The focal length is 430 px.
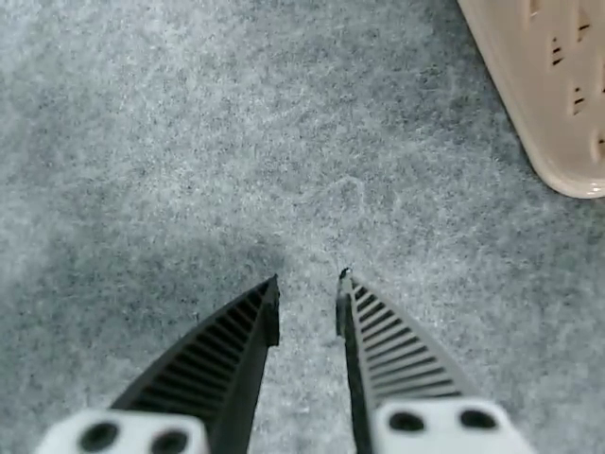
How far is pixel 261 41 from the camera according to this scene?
17.0 cm

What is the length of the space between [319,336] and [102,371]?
85 mm

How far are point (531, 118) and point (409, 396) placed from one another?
11.6 cm

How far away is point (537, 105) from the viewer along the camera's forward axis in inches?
5.80

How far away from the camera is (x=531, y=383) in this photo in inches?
5.71

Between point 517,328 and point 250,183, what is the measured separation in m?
0.109

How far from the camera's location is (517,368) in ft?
0.479

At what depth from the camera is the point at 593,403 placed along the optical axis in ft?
0.466

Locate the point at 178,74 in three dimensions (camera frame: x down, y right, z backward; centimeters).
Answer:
(-6.1, -5.0, -17.3)

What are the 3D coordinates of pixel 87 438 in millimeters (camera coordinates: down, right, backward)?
(35, -36, -71)

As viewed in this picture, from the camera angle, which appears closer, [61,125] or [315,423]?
[315,423]

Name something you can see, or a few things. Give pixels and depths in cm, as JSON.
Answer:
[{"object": "basket", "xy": [558, 105], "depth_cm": 13.8}]

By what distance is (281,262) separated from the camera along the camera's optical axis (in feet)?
0.526

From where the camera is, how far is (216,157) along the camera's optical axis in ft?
0.551

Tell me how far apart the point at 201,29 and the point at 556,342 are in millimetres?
176

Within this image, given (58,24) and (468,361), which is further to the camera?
(58,24)

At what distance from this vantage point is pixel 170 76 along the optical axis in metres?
0.174

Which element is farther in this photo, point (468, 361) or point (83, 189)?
point (83, 189)
